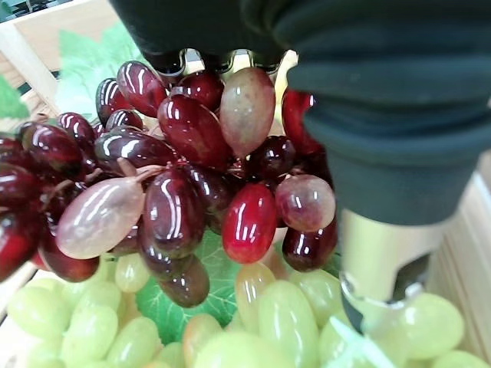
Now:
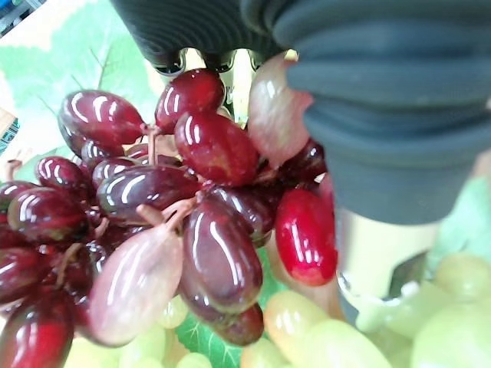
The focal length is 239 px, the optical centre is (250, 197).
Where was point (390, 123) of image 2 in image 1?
on the gripper
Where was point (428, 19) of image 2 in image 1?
on the gripper
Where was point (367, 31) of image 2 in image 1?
on the gripper
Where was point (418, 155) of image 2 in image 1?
on the gripper
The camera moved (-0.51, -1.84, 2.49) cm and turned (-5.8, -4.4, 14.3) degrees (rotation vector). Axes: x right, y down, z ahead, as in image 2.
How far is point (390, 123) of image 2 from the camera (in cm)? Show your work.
Match in image 1: it moves with the camera, so can't triangulate
Depth by eye: about 4.3 cm
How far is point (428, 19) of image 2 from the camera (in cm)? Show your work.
Match in image 1: it moves with the camera, so can't triangulate
Depth by eye: about 3.4 cm
